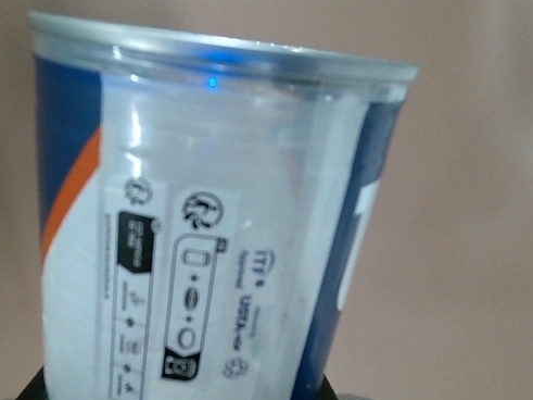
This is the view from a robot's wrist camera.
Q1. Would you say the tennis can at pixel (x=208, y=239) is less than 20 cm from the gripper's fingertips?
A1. Yes

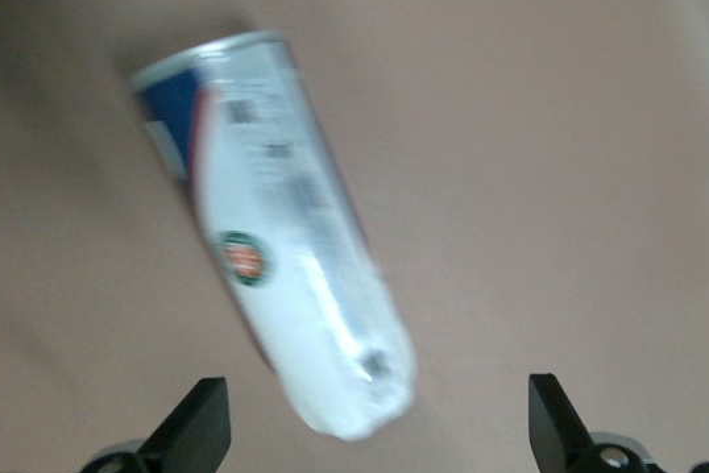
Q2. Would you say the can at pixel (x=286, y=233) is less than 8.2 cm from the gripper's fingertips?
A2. No

